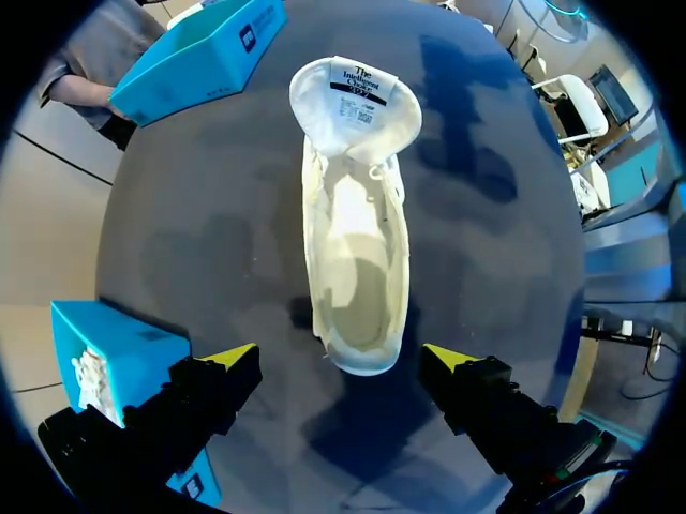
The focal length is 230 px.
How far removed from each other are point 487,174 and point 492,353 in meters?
0.245

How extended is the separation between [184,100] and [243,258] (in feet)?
1.175

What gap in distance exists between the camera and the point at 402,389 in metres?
0.230

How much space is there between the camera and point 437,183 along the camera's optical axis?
255 mm

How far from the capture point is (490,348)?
22.9cm

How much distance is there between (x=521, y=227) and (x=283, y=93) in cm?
41.5

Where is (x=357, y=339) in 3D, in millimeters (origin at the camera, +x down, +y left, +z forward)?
(84, -18, 235)

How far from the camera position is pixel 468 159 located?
10.14 inches

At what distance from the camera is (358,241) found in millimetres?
240

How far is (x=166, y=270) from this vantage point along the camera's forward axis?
25.8 cm

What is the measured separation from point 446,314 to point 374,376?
0.357ft

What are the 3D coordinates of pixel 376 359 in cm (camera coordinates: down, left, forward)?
(5.7, -2.1, 12.4)

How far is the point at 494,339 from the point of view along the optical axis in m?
0.230

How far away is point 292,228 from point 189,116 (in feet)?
1.109

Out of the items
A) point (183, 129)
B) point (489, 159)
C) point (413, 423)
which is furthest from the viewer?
point (183, 129)

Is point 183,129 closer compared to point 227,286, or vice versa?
point 227,286

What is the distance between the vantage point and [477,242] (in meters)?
0.245

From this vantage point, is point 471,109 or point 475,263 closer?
point 475,263

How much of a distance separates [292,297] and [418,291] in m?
0.141

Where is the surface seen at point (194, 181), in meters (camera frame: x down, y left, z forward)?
(-0.121, 0.218, 0.272)

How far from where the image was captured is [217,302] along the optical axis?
9.85 inches

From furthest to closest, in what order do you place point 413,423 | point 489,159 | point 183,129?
1. point 183,129
2. point 489,159
3. point 413,423
